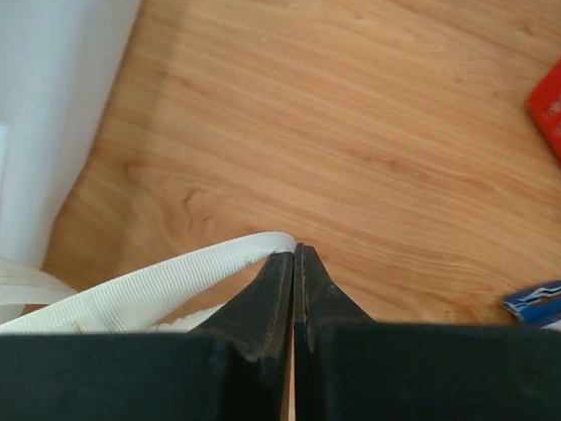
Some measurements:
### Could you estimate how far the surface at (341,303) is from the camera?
Estimated at 0.092m.

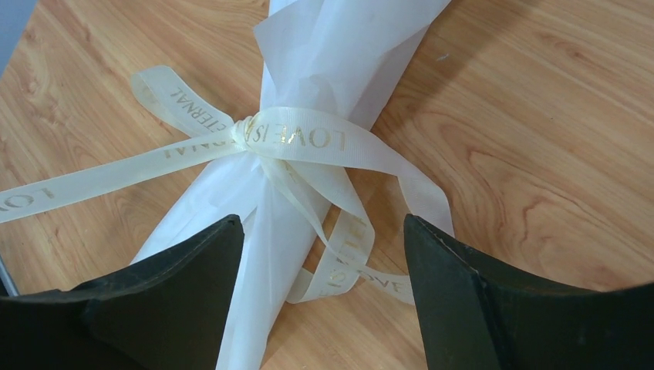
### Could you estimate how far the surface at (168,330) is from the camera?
Estimated at 0.078m.

